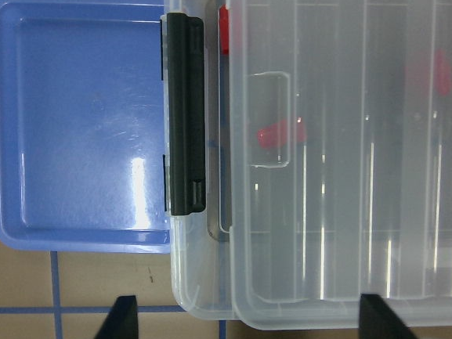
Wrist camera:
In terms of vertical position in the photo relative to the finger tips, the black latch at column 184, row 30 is further up.
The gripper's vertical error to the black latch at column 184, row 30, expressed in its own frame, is 16.1 centimeters up.
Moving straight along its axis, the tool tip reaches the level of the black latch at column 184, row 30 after 17.2 centimeters.
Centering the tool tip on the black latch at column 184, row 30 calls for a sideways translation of 4.5 centimeters to the left.
